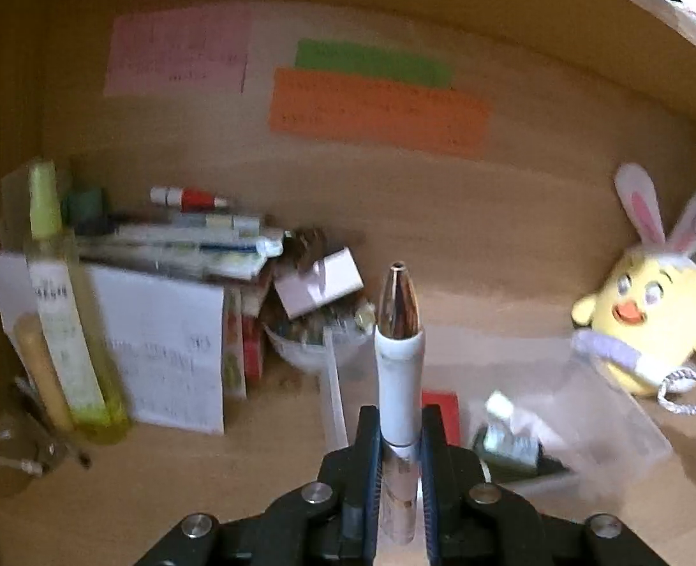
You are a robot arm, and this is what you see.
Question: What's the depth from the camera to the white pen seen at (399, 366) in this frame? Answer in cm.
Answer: 8 cm

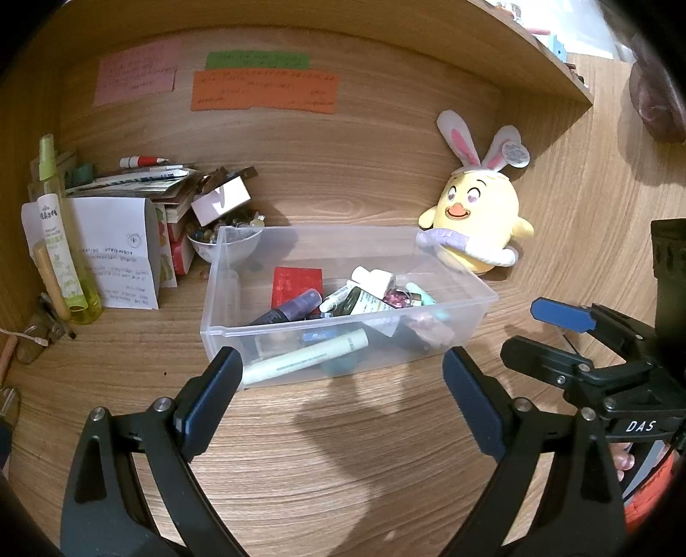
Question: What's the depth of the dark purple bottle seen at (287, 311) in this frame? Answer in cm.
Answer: 23 cm

